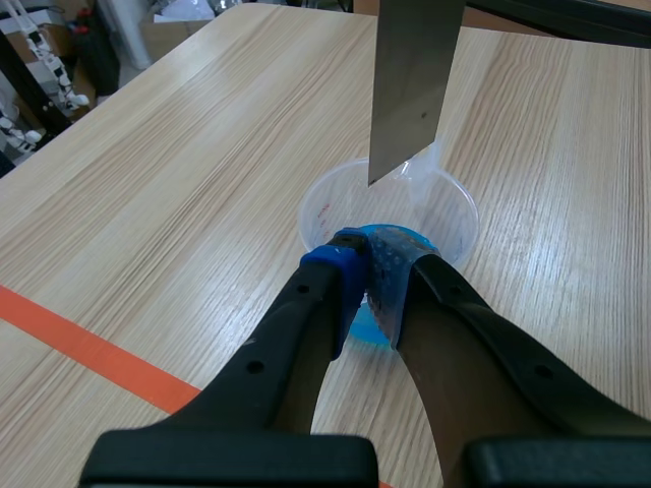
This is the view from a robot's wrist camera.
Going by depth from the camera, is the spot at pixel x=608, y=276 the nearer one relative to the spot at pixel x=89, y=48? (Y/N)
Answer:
Y
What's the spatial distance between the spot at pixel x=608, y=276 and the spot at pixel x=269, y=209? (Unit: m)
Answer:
0.262 meters
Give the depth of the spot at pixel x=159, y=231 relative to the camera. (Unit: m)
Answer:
0.337 meters
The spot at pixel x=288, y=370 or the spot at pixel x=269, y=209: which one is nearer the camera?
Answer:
the spot at pixel x=288, y=370
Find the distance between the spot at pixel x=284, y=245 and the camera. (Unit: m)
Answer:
0.318 meters
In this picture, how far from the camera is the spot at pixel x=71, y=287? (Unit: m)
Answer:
0.307 meters
